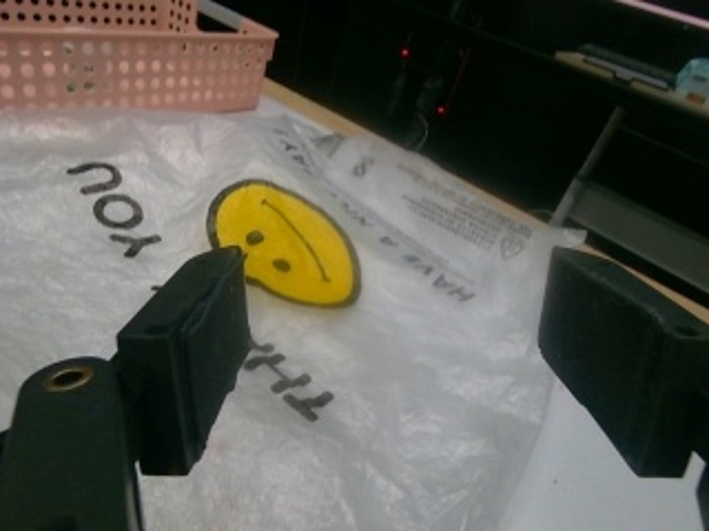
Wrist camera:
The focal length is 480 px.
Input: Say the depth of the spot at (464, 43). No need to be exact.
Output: ~113 cm
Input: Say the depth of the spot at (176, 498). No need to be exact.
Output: ~19 cm
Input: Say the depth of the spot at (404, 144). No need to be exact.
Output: ~203 cm
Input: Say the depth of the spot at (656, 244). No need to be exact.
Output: ~151 cm
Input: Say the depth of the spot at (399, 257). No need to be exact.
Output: ~36 cm
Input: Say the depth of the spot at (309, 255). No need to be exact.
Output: ~32 cm
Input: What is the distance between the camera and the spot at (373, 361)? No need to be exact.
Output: ~27 cm
